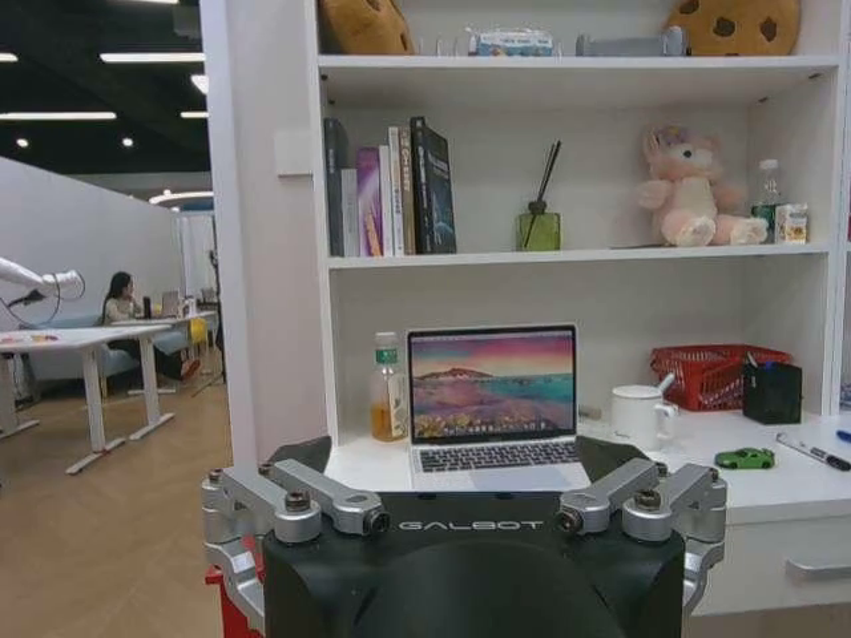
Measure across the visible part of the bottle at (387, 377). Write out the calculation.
Physical size ≈ 20.1 cm
Edges: (386, 332), (390, 440)
Apparent size = √((390 - 386)² + (440 - 332)²) = 108 px
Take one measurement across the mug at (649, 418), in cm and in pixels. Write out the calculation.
Physical size ≈ 9.7 cm
Edges: (612, 418), (673, 418)
Apparent size = 673 - 612 = 61 px
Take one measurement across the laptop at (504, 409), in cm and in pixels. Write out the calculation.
Physical size ≈ 29.4 cm
Edges: (412, 413), (576, 406)
Apparent size = √((576 - 412)² + (413 - 406)²) = 164 px
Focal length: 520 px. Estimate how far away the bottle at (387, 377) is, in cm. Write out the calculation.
Depth = focal length × physical size / apparent size = 520 × 20.1 / 108 = 96.8 cm
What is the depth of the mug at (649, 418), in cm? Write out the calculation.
Depth = focal length × physical size / apparent size = 520 × 9.7 / 61 = 82.7 cm
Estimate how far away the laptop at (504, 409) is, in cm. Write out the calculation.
Depth = focal length × physical size / apparent size = 520 × 29.4 / 164 = 93.2 cm
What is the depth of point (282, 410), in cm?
119.0
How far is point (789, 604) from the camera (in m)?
0.698
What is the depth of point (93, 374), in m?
2.777
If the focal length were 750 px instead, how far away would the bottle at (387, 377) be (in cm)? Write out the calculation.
Depth = focal length × physical size / apparent size = 750 × 20.1 / 108 = 139.6 cm
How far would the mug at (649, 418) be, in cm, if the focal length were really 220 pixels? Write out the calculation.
Depth = focal length × physical size / apparent size = 220 × 9.7 / 61 = 35.0 cm
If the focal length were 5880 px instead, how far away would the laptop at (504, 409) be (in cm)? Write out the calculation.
Depth = focal length × physical size / apparent size = 5880 × 29.4 / 164 = 1054.1 cm
